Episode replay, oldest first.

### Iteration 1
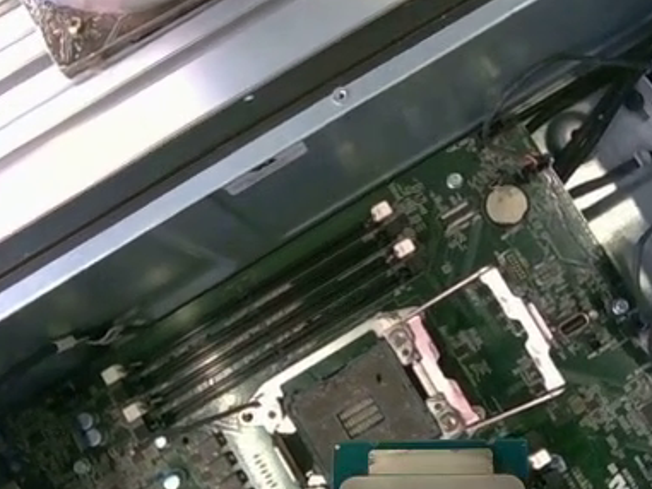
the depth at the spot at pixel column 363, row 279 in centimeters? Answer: 33.0 cm

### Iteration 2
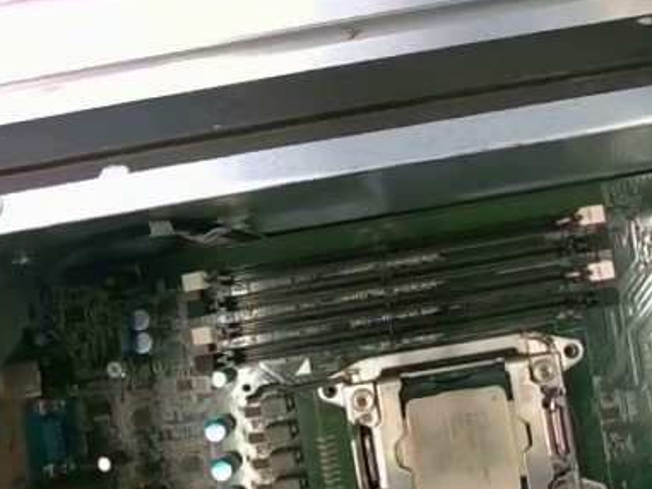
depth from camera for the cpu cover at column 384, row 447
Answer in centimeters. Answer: 25.1 cm

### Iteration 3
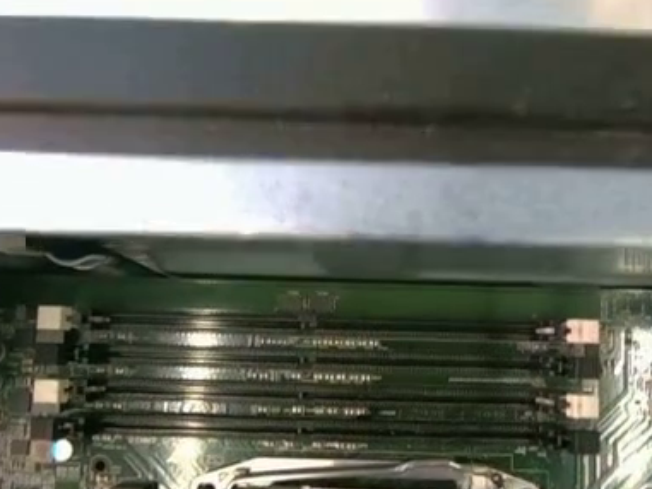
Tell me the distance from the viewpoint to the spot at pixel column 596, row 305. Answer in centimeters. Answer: 19.7 cm
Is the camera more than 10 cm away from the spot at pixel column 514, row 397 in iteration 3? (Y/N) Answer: Y
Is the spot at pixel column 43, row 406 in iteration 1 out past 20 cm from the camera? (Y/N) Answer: Y
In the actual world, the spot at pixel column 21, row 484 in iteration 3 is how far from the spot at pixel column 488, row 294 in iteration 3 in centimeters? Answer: 14.9 cm
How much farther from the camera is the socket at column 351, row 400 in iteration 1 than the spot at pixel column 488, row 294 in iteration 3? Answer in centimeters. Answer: 12.3 cm
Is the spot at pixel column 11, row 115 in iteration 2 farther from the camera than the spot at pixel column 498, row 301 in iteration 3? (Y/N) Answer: Y
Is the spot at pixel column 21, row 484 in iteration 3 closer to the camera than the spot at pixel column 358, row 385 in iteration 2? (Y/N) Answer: Y
